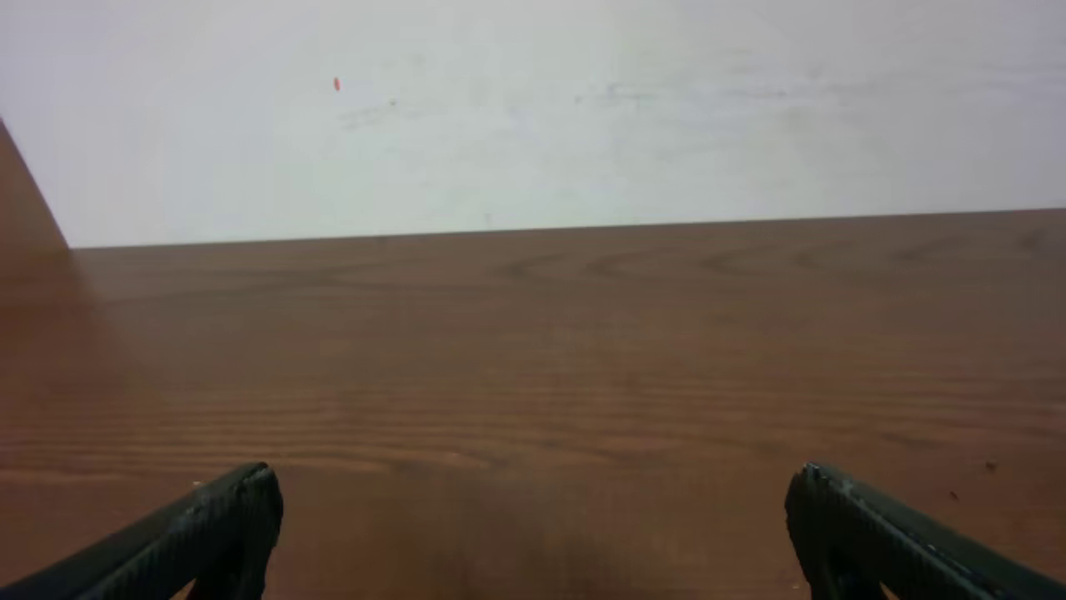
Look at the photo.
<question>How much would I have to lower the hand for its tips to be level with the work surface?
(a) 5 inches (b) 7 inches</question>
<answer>b</answer>
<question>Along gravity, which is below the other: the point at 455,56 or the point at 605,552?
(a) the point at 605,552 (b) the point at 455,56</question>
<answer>a</answer>
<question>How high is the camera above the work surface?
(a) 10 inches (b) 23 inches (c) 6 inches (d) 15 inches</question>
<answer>a</answer>
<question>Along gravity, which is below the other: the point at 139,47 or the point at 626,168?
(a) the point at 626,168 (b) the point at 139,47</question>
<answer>a</answer>
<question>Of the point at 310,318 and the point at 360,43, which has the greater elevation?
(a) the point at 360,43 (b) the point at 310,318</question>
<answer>a</answer>
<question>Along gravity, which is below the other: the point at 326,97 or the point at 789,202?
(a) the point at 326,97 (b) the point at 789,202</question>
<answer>b</answer>
